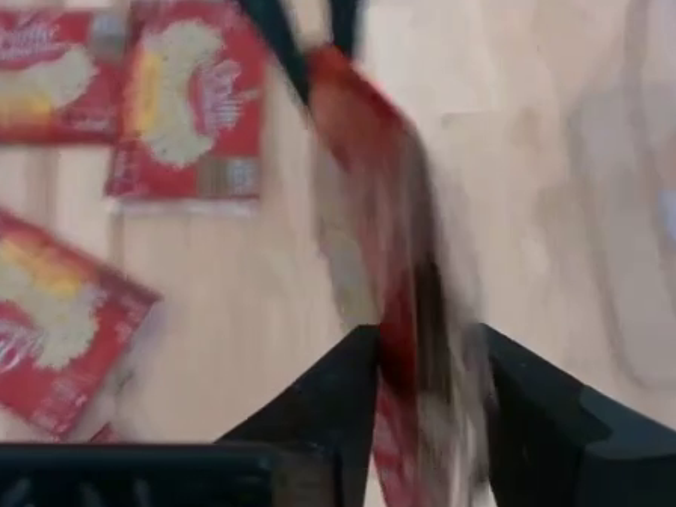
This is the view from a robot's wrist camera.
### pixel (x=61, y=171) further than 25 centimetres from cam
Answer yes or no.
Yes

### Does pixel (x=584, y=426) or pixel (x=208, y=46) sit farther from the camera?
Pixel (x=208, y=46)

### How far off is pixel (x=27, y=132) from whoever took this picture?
35.7 centimetres

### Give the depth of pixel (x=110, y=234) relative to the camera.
34.7 centimetres

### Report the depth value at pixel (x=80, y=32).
36.9 centimetres

